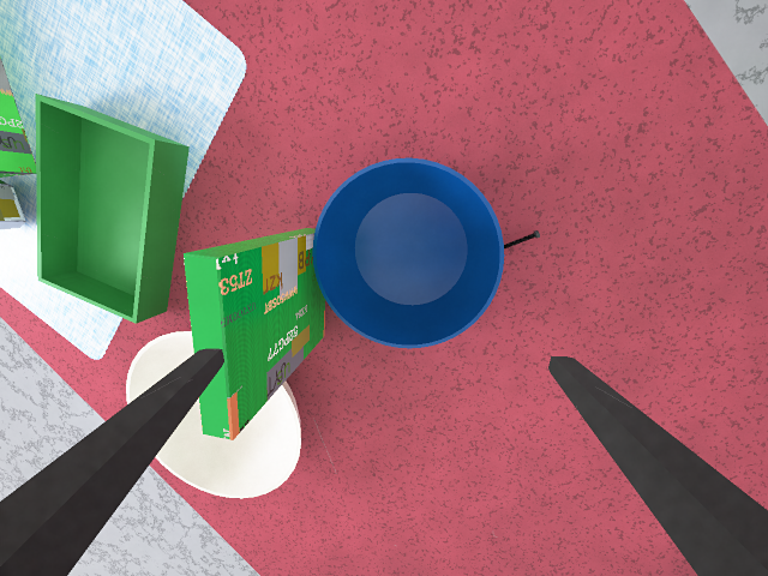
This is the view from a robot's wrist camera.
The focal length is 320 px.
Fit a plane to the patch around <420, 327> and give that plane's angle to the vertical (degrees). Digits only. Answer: 25
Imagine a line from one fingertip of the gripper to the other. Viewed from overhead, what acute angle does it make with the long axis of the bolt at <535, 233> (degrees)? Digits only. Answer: 26
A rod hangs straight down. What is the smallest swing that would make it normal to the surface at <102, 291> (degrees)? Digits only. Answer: 89
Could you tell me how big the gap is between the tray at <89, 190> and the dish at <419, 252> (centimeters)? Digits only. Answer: 11
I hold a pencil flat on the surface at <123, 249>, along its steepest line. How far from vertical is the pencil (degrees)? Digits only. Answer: 90
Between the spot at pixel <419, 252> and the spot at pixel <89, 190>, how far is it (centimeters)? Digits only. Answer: 25
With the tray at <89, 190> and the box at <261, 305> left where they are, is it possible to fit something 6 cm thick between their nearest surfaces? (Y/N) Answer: Y.
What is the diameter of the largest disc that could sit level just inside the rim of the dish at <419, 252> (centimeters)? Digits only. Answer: 10
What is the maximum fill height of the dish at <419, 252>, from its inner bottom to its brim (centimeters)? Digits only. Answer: 3
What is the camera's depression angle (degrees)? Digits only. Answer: 71
